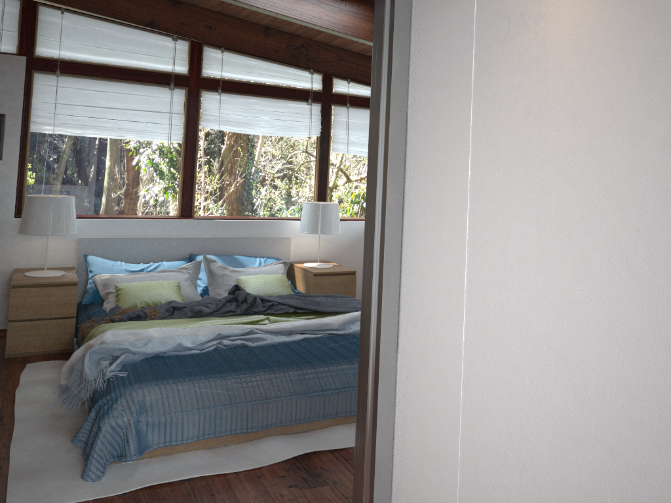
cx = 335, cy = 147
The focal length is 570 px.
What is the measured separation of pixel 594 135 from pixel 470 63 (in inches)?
13.5

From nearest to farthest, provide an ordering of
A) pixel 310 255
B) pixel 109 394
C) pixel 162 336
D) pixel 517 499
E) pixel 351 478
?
pixel 517 499
pixel 351 478
pixel 109 394
pixel 162 336
pixel 310 255

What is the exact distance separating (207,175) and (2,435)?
2.81 metres

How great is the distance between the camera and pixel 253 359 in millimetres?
3215

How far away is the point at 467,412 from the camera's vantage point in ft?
3.64

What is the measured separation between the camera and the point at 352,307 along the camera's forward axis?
4.10 m

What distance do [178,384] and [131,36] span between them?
3.24 metres

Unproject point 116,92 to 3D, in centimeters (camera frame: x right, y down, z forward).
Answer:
(-190, -48, 496)

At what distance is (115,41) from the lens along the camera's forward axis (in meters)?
4.97

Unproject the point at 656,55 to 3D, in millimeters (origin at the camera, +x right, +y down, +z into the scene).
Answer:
(455, -130, 811)

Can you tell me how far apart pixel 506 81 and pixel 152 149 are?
449 cm

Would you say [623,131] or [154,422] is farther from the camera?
[154,422]

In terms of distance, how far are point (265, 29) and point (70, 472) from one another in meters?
4.12

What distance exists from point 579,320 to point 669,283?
0.17m

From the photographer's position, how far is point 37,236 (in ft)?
15.0

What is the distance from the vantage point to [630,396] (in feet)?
2.66

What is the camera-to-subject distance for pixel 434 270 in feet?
4.03

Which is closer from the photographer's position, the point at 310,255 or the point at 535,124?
the point at 535,124

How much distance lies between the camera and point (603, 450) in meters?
0.84

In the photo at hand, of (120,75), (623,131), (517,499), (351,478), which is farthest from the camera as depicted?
(120,75)

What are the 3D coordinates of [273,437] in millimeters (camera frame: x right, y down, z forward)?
(-310, 1455, 2867)

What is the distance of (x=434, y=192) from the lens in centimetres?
125

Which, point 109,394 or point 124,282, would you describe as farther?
point 124,282
